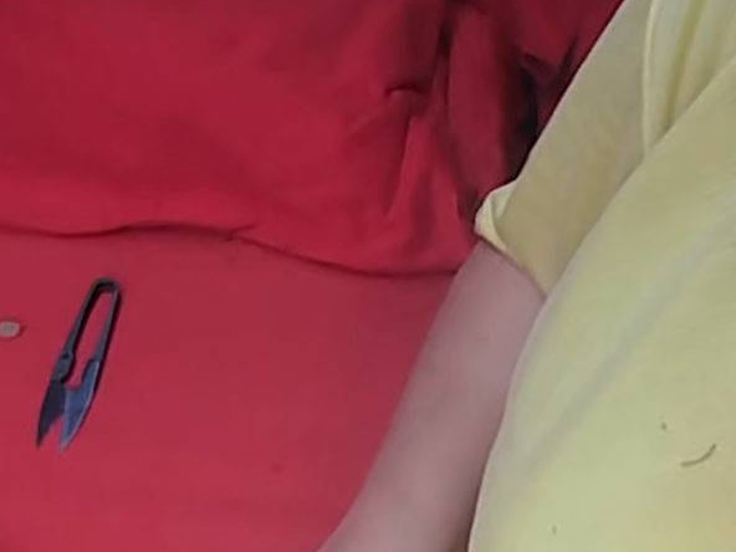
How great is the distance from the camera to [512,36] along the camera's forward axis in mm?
733

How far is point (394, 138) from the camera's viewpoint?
0.55m

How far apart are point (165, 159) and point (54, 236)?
78 millimetres

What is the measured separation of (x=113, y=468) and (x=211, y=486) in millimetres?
48

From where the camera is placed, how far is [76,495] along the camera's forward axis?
1.374 feet

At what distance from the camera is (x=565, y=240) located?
35.2cm

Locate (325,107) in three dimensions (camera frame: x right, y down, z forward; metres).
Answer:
(-0.025, -0.096, 0.535)

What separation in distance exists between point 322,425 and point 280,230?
11.8cm

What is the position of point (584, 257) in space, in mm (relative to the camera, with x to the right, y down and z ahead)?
(61, -5, 279)

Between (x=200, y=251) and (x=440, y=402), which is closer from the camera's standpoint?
(x=440, y=402)

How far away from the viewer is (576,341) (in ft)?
0.89

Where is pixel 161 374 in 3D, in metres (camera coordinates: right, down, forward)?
(-0.107, 0.051, 0.470)

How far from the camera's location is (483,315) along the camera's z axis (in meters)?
0.40

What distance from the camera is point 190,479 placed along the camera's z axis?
0.44 meters

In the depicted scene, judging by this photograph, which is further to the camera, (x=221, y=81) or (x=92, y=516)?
(x=221, y=81)

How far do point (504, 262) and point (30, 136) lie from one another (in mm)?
289

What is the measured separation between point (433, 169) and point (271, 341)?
13.7cm

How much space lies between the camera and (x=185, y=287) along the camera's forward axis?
1.662ft

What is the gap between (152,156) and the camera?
0.53 metres

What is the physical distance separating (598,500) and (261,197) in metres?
0.32

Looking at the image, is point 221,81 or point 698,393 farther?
point 221,81

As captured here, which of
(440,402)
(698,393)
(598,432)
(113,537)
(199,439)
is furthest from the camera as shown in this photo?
(199,439)

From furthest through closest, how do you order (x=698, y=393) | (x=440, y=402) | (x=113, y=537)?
(x=113, y=537), (x=440, y=402), (x=698, y=393)
